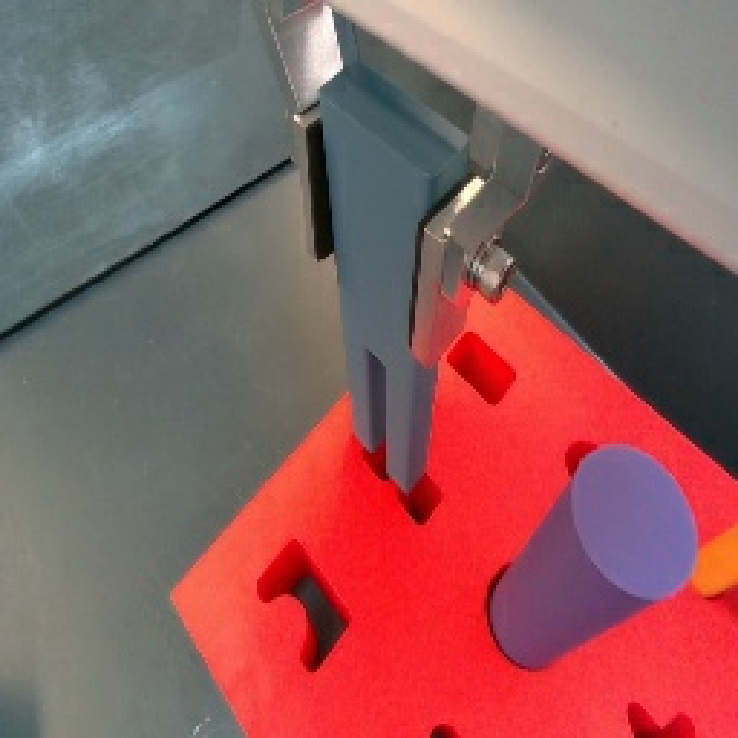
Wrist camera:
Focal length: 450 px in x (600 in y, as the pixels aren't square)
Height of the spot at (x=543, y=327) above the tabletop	0.048 metres
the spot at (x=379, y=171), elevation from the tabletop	0.190 metres
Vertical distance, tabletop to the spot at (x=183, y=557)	0.000 metres
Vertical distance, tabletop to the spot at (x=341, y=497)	0.049 metres
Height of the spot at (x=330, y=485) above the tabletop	0.049 metres
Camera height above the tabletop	0.269 metres
